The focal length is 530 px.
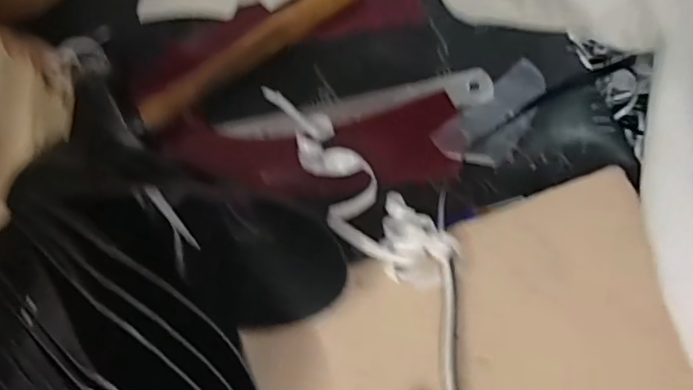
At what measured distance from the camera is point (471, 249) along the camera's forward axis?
35.4cm

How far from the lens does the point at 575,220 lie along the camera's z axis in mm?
359

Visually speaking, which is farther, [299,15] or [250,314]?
[299,15]

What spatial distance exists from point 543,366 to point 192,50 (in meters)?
0.362

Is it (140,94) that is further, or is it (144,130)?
(140,94)

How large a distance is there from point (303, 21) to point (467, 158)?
0.169m

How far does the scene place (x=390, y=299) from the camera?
1.134 ft

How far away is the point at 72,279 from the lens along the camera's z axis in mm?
345

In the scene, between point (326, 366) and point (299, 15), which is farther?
point (299, 15)

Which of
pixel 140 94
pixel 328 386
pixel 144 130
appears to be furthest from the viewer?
pixel 140 94

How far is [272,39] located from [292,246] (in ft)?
0.568

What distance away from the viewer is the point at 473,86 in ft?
1.386

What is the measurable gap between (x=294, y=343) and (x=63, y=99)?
277 millimetres

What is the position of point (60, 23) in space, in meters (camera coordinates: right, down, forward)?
(-0.244, -0.146, 0.447)

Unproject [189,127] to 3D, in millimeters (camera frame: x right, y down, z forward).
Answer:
(-124, -53, 417)

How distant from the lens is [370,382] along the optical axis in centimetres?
33.3

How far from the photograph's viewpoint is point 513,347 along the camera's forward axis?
33.7cm

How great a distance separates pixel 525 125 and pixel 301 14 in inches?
7.56

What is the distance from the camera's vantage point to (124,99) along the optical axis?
431mm

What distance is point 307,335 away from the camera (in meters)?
0.339

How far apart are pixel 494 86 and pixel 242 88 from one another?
19.7 centimetres

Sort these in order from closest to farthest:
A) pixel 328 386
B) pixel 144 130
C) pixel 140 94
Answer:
pixel 328 386, pixel 144 130, pixel 140 94

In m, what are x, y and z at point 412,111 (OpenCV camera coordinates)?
(0.050, -0.064, 0.416)
